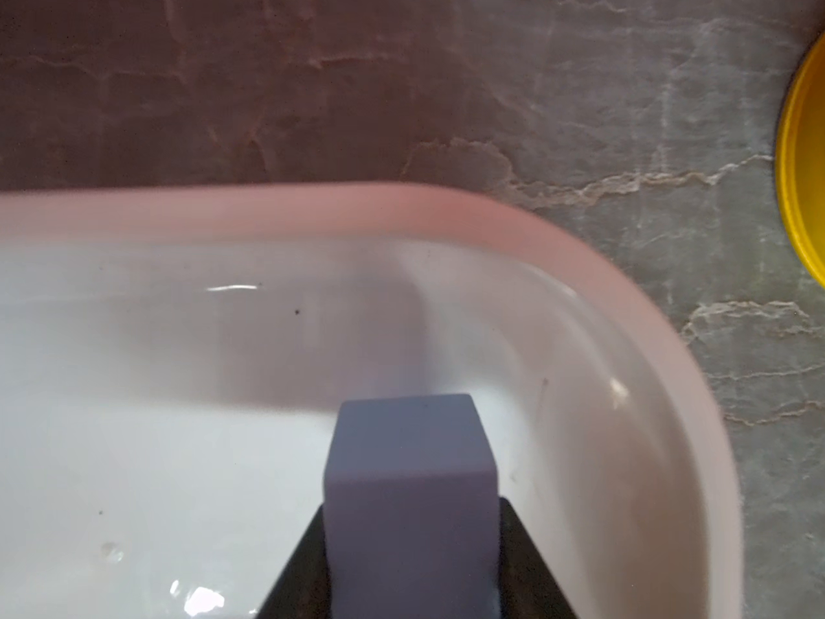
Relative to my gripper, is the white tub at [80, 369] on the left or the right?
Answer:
left
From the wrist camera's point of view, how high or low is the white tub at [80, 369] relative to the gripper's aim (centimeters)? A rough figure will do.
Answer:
2 centimeters up
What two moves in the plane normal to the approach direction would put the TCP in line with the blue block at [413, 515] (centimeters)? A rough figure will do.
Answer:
0 centimeters to the left, 2 centimeters up
